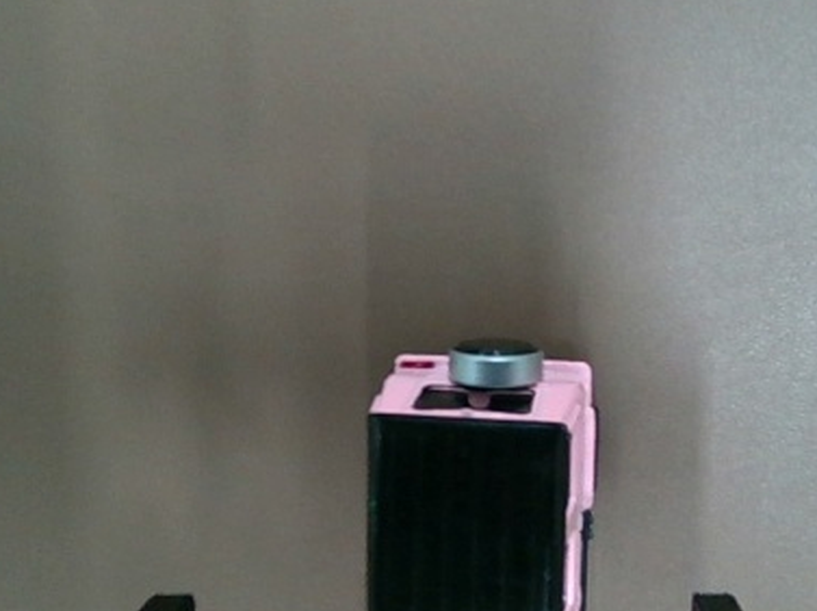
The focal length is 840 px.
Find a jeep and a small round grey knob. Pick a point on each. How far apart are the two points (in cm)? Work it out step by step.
Jeep: at (475, 577), depth ~ 16.5 cm
Small round grey knob: at (497, 365), depth ~ 17.2 cm
Difference in the image plane ~ 4.2 cm
Depth difference = 17.2 - 16.5 = 0.7 cm
Distance = sqrt(difference in the image plane**2 + depth difference**2) = sqrt(4.2**2 + 0.7**2) = 4.3 cm
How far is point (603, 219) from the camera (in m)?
0.213
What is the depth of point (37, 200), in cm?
23.1
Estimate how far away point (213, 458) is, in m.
0.235
